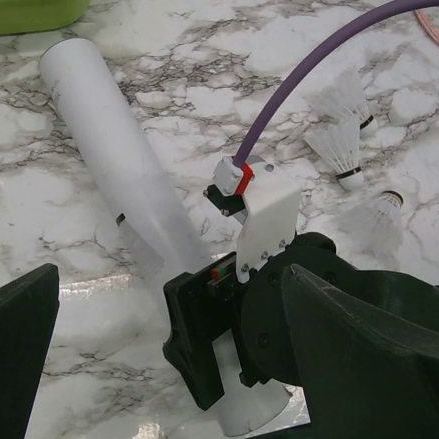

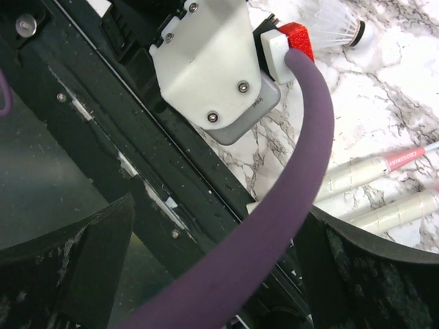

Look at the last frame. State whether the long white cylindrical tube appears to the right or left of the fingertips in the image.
Right.
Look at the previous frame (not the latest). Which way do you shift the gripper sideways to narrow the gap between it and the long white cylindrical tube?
Left.
